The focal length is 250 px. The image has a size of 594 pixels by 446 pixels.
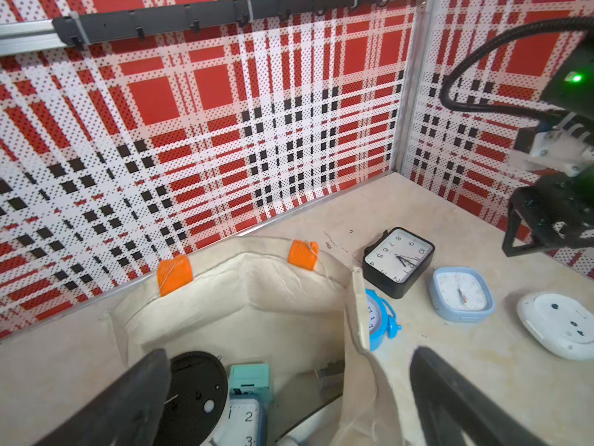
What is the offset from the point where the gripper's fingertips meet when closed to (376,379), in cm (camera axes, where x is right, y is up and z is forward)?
(6.9, -7.3, 11.7)

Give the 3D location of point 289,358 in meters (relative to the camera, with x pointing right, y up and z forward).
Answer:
(-0.013, -0.208, 0.413)

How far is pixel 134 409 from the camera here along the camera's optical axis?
0.247 ft

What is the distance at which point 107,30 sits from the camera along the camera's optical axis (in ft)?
1.130

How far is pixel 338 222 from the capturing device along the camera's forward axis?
690 mm

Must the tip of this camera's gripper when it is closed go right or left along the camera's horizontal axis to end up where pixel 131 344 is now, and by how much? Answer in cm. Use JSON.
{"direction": "left", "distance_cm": 17.0}

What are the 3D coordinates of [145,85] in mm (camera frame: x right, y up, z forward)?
(-272, 231, 437)

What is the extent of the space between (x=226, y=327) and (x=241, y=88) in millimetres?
445

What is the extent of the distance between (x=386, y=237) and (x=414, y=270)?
0.097 meters

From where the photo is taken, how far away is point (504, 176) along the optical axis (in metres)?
0.638

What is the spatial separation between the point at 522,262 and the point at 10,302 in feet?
3.545

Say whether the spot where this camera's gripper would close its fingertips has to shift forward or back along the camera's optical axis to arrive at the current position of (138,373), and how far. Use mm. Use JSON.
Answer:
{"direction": "back", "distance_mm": 18}

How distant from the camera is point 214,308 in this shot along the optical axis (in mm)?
351

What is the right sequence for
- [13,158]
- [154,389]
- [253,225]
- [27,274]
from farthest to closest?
[253,225]
[27,274]
[13,158]
[154,389]

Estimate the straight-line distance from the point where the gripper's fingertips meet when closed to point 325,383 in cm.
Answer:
32.9

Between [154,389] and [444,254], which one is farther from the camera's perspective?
[444,254]

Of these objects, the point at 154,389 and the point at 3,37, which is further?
the point at 3,37

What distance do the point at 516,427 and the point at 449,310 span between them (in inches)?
17.81

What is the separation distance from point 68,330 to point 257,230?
0.464 metres

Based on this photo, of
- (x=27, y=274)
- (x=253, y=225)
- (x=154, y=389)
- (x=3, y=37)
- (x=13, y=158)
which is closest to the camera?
(x=154, y=389)

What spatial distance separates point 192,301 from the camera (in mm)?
319

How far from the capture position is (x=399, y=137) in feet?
2.776

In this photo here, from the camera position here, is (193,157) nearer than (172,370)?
No

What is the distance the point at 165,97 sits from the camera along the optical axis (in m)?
0.464

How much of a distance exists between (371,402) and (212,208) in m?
0.554

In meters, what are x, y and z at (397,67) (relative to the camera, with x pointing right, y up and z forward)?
(0.280, 0.409, 0.710)

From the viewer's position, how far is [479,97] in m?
0.624
